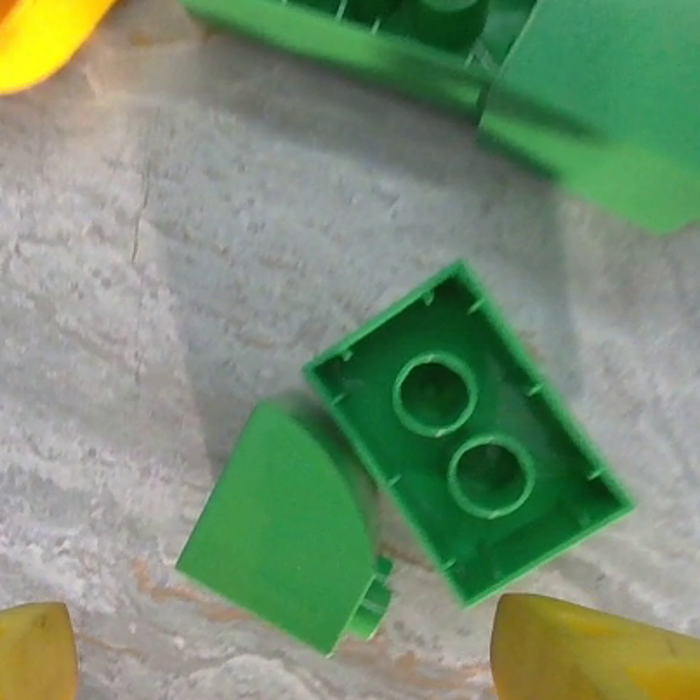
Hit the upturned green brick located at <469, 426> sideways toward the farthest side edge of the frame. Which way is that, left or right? left
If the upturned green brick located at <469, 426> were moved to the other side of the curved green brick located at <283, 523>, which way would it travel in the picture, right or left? left
